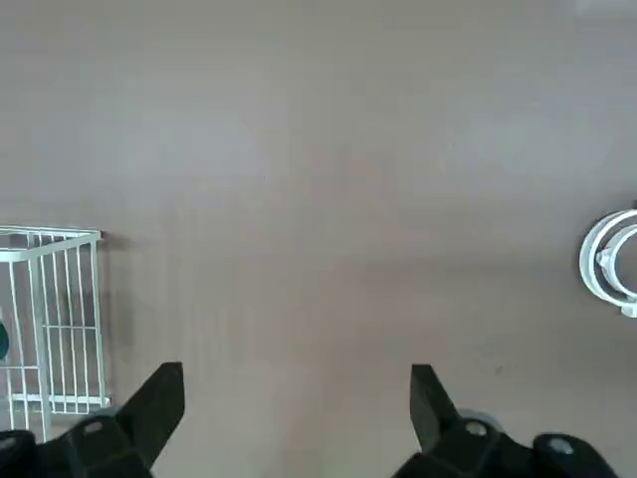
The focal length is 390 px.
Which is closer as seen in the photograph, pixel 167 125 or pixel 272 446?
pixel 167 125

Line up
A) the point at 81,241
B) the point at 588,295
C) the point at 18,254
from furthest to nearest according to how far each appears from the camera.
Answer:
the point at 588,295 → the point at 81,241 → the point at 18,254

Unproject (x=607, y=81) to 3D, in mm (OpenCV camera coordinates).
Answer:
(439, -250, 585)

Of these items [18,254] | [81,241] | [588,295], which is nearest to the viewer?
[18,254]

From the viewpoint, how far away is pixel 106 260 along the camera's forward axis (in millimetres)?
631

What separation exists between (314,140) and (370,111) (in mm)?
98

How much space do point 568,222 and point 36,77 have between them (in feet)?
2.84

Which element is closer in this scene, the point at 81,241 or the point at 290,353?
the point at 81,241

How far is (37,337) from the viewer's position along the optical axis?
1.622 feet

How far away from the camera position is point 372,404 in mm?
670

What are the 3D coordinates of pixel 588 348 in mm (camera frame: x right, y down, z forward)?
(458, 177, 653)

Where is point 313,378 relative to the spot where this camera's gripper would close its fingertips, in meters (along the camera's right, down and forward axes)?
(-0.004, 0.180, 0.507)

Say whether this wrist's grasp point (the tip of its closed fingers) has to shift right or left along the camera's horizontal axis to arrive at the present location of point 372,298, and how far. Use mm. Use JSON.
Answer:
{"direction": "right", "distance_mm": 95}

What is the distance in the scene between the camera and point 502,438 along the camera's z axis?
0.09 metres

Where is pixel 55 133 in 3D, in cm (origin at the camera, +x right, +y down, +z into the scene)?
(-41.6, -17.4, 60.0)

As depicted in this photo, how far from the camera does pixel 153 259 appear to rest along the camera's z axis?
631 mm

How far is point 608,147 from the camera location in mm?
601

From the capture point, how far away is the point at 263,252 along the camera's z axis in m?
0.63

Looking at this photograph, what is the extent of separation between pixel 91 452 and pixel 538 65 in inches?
27.71

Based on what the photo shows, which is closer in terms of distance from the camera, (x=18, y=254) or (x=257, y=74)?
(x=18, y=254)

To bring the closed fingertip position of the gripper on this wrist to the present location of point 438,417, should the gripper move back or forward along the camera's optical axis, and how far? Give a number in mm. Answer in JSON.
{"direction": "back", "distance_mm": 51}

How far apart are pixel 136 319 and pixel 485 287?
58.4 centimetres

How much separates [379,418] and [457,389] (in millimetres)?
144

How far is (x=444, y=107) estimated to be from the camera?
592 millimetres

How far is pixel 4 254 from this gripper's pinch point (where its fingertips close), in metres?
0.47

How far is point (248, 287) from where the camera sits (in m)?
0.64

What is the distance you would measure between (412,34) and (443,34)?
0.05 metres
